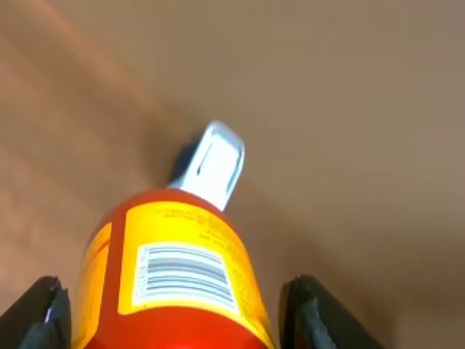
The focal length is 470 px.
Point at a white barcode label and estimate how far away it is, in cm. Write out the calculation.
Position in the image: (183, 274)
Opposite edges: (137, 271), (229, 280)
Size in pixels = sqrt((229 - 137)^2 + (280 - 271)^2) = 92 px
True size: about 1.8 cm
Depth = focal length * true size / size in pixels = 470 * 1.8 / 92 = 9.2 cm
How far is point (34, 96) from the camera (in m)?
0.630
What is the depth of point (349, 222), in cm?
90.0
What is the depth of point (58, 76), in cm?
66.9
